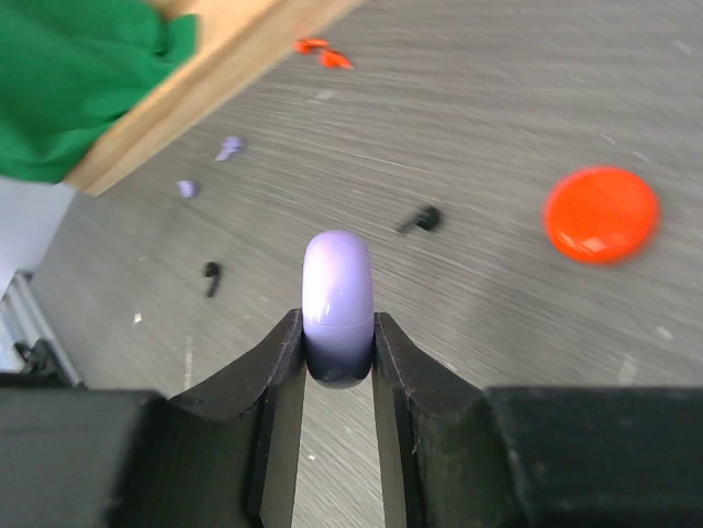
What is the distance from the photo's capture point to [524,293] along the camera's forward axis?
23.5 cm

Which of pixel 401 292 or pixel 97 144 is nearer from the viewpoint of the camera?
pixel 401 292

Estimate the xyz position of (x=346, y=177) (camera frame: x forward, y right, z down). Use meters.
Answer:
(0.335, 0.001, -0.071)

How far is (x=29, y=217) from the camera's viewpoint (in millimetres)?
670

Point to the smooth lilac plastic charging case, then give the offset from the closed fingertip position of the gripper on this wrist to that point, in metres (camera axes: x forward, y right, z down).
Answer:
(337, 298), offset (-0.035, 0.000, -0.010)

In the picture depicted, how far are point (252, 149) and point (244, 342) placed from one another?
7.45 inches

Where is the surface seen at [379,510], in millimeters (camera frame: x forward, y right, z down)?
(245, 19, 138)

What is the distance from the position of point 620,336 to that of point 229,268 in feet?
0.981

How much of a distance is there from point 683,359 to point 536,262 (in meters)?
0.078

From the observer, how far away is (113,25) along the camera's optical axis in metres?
0.556

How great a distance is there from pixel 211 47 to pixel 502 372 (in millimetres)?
391

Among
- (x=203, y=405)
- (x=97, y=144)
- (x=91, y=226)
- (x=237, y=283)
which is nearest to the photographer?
(x=203, y=405)

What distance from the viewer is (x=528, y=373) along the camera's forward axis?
0.222m

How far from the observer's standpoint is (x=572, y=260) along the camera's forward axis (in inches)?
8.86

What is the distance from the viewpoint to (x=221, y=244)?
1.319 ft

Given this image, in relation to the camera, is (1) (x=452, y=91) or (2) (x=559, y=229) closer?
(2) (x=559, y=229)

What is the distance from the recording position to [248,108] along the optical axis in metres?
0.442

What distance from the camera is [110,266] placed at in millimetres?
517
